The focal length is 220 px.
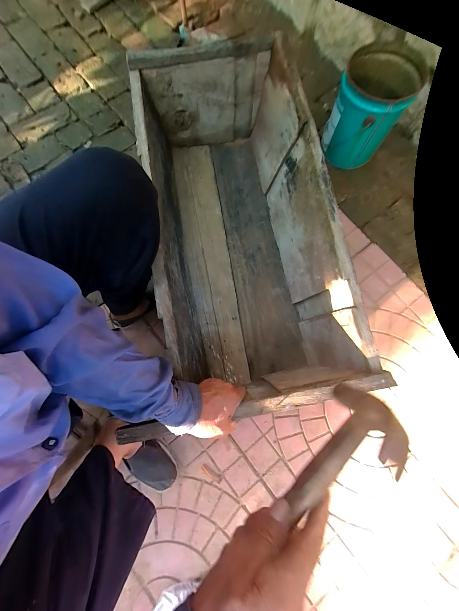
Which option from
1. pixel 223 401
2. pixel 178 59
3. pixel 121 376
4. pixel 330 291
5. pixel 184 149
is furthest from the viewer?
pixel 184 149

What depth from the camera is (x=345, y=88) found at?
2.277ft

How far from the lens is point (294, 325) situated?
71.8 cm

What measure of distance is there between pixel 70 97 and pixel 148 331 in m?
1.026

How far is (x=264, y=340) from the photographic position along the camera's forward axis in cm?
70.4

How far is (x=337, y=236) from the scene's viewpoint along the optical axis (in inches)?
19.37

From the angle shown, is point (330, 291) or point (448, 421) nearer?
point (330, 291)

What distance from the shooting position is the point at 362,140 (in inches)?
30.22

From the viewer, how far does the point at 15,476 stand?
0.204 m

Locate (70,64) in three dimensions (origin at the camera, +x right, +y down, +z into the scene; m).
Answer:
(-0.653, -0.989, 0.908)

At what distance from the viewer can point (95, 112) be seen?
918 mm

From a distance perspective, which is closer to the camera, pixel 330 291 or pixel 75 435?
pixel 330 291

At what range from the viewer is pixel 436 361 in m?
0.736

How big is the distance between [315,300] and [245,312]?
0.711 ft

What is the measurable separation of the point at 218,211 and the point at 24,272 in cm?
68.8

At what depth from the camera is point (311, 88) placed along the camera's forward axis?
3.401ft

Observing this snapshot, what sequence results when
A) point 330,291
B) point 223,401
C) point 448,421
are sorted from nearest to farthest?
point 223,401 → point 330,291 → point 448,421

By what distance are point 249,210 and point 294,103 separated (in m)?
0.305

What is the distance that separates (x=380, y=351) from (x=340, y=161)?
0.735 m

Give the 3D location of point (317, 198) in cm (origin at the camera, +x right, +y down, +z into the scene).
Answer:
(20.8, -25.6, 52.7)

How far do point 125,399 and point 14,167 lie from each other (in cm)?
107.2

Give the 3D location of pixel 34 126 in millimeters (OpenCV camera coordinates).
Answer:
(-724, -666, 824)
